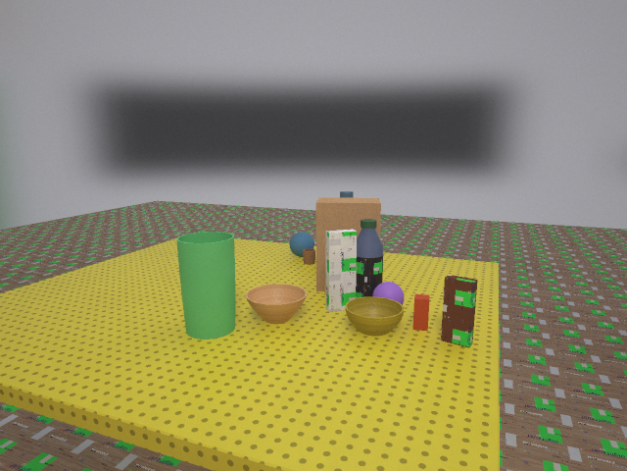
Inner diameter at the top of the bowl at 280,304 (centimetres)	10.0
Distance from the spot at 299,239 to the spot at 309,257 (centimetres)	6.9
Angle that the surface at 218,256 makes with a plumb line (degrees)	1
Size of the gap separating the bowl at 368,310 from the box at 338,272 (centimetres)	4.3
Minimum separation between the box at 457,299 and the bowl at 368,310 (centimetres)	6.1
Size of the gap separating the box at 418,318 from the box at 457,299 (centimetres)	3.1
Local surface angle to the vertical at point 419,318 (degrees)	0
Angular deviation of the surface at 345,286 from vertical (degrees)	0
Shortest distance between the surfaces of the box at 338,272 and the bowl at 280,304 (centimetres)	4.4
